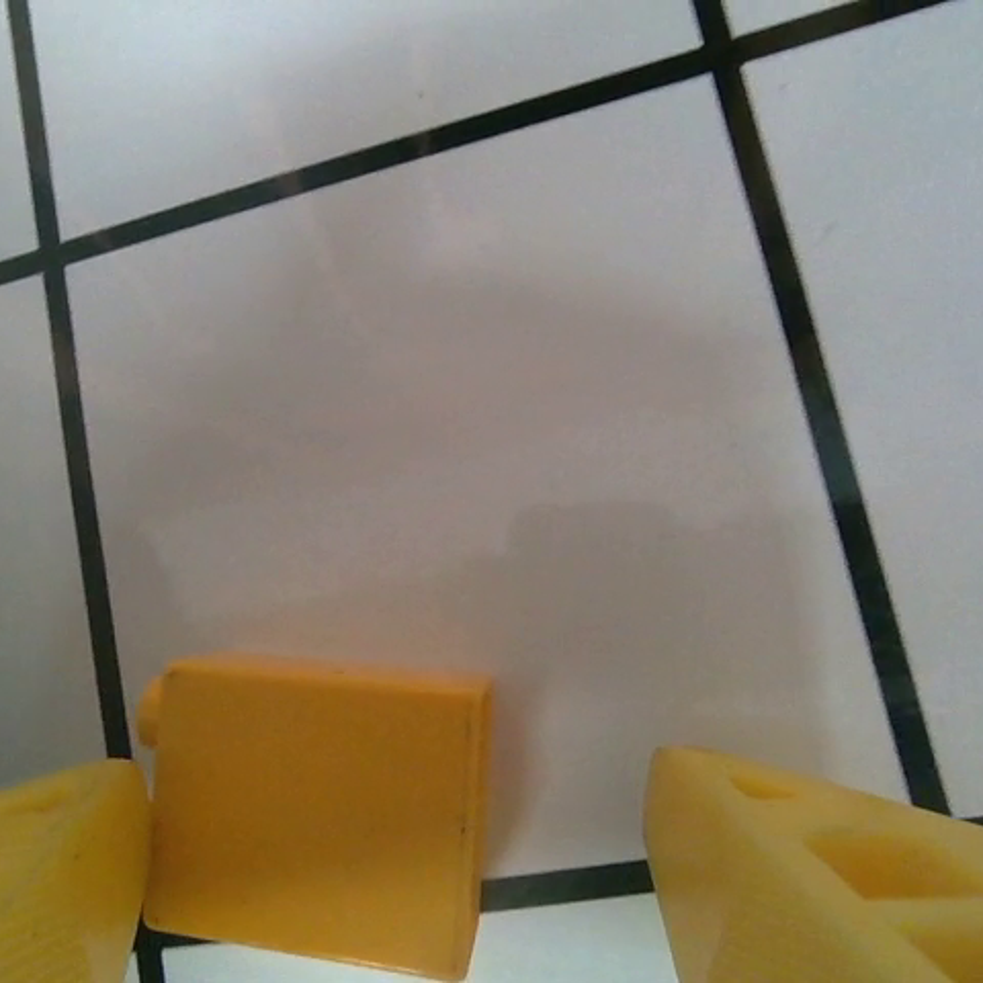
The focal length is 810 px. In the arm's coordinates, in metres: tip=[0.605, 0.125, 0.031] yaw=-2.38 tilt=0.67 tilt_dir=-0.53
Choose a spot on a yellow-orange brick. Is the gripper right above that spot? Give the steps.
Yellow-orange brick: pixel (318, 809)
Where the gripper would land: (394, 798)
Offset right in the image ≈ -0.008 m
Offset up in the image ≈ -0.001 m
Image right, in the arm's axes = (cos(yaw), sin(yaw)) = (cos(-2.38), sin(-2.38)) = (-0.724, -0.690)
Image up, in the arm's axes = (-sin(yaw), cos(yaw)) = (0.690, -0.724)
Move = offset right * image right + offset up * image up = -0.008 * (-0.724, -0.690) + (-0.001) * (0.690, -0.724) = (0.005, 0.006) m
Target = tip + move = (0.605, 0.125) + (0.005, 0.006) = (0.610, 0.131) m
Length of the move = sqrt(0.005^2 + 0.006^2) = 0.008 m
Lined up (within 0.02 m)? 0.008 < 0.02, so yes
